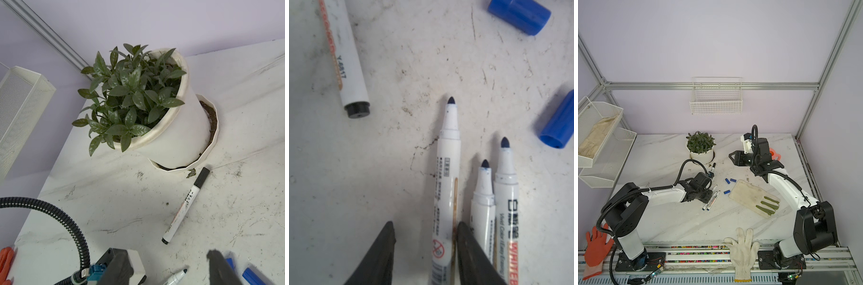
**Is the plant pot @ <180, 133> on the left or right of the gripper as seen in the photo?**
right

**How much further along its pointing direction must the tool tip go to reach the level of the plant pot @ <180, 133> (mm)? Just the number.**
203

